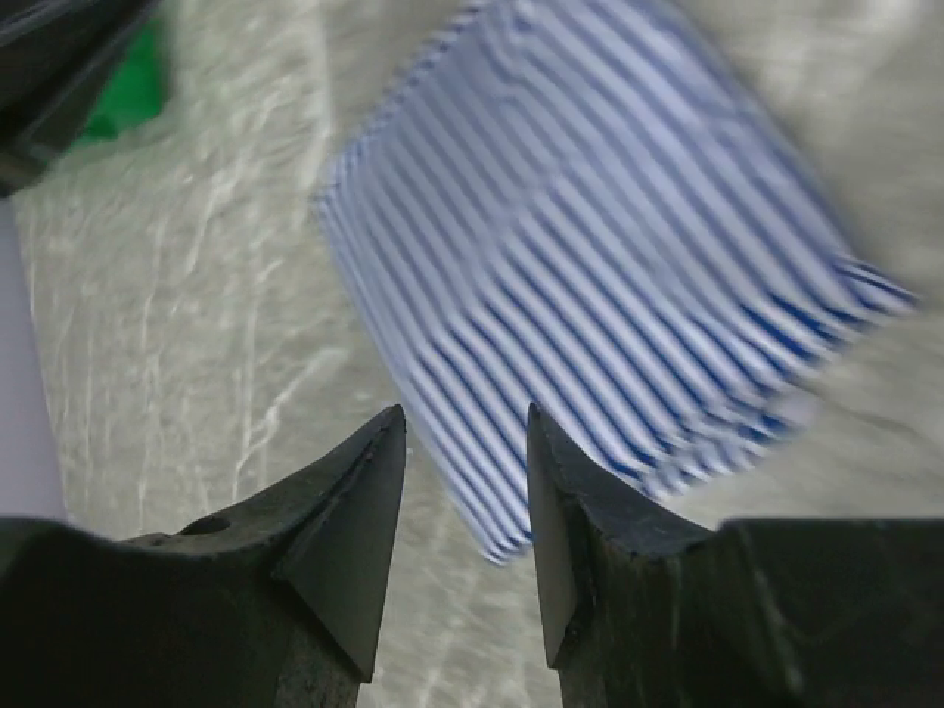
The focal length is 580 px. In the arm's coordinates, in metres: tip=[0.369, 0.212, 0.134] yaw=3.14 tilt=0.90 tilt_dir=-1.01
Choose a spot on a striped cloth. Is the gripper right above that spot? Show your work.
Striped cloth: pixel (571, 221)
Going straight down, the gripper lands at: (634, 358)
Offset right in the picture ≈ -0.030 m
Offset up in the picture ≈ 0.059 m
Picture right, in the arm's axes = (cos(yaw), sin(yaw)) = (cos(3.14), sin(3.14)) = (-1.000, 0.002)
Picture up, in the arm's axes = (-sin(yaw), cos(yaw)) = (-0.002, -1.000)
Move = offset right × picture right + offset up × picture up = -0.030 × (-1.000, 0.002) + 0.059 × (-0.002, -1.000) = (0.030, -0.059) m
Goal = tip + move = (0.369, 0.212) + (0.030, -0.059) = (0.399, 0.153) m
Length of the move = √(0.030² + (-0.059)²) = 0.066 m
Lined up (within 0.02 m)? 0.066 ≥ 0.02, so no
